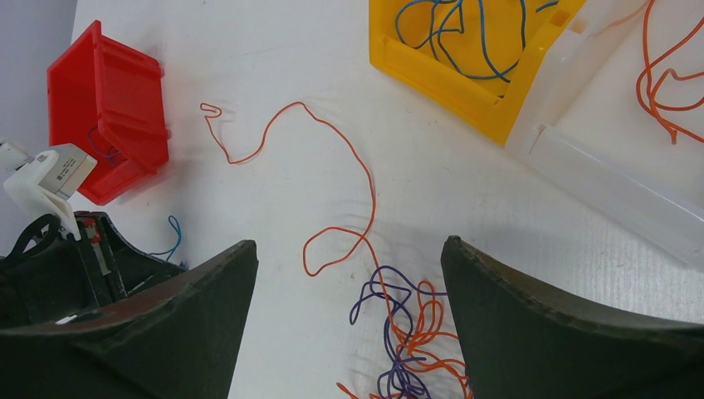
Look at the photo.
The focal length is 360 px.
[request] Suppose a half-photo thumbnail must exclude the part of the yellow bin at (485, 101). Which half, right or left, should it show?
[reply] left
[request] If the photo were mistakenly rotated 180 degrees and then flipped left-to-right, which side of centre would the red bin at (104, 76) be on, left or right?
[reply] left
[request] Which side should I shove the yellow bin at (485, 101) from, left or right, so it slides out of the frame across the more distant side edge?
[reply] right
